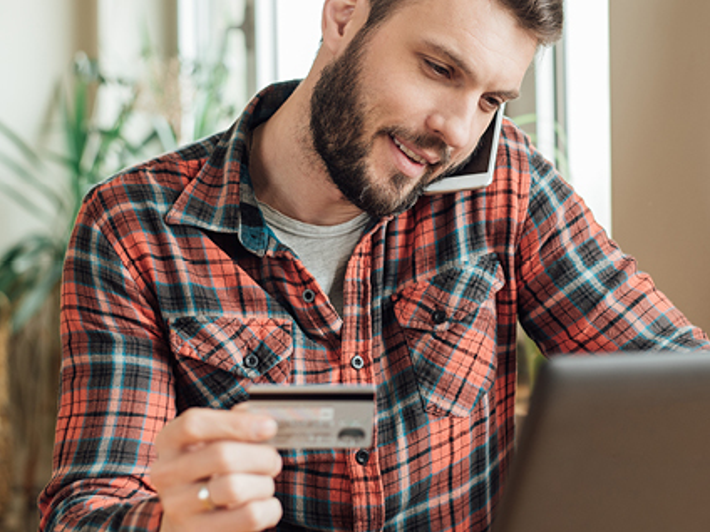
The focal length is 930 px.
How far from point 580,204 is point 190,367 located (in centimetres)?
53

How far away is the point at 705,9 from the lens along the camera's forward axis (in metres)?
1.12

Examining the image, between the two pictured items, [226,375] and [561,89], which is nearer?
[226,375]

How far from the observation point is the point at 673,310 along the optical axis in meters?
1.08

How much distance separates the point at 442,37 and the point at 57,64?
265 centimetres

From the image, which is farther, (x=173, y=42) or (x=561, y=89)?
(x=173, y=42)

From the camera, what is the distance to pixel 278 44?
308 centimetres

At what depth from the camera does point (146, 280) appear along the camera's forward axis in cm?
108

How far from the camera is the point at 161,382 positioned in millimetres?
1033

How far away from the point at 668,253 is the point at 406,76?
0.46 m

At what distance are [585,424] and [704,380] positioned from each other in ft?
0.22

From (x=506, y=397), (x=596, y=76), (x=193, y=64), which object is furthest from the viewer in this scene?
(x=193, y=64)

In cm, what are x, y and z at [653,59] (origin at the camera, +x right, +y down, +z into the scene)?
(41, -28, 123)

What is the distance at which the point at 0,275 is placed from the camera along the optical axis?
10.1 feet

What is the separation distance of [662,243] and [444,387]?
381mm

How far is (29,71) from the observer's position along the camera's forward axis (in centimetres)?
331

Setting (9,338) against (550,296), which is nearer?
(550,296)

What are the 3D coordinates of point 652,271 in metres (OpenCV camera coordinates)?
(0.41, 0.01, 1.26)

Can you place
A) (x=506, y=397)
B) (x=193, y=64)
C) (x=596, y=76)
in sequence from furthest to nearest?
(x=193, y=64)
(x=596, y=76)
(x=506, y=397)

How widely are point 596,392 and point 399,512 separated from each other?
68 cm

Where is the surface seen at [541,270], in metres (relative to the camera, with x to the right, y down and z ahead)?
(0.24, 0.01, 1.18)

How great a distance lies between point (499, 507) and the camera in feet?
1.55

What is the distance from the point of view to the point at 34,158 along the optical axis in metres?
3.12
